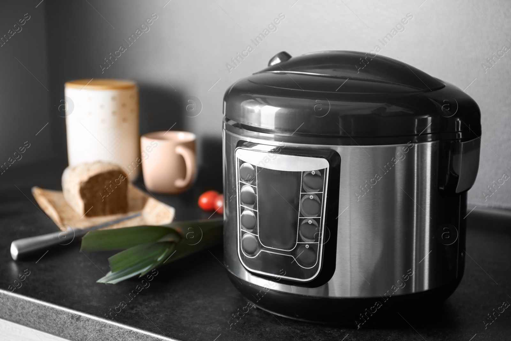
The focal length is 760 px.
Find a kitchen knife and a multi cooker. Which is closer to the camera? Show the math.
Kitchen knife: at (56, 238), depth ≈ 105.4 cm
Multi cooker: at (345, 184), depth ≈ 79.2 cm
Compare the depths: 79.2 < 105.4
Answer: multi cooker
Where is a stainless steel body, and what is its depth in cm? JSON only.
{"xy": [371, 223], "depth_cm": 79.8}
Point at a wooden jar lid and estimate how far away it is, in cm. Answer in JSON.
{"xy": [101, 84], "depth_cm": 131.8}
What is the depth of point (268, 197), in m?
0.81
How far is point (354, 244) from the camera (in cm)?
80.2
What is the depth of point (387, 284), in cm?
81.0
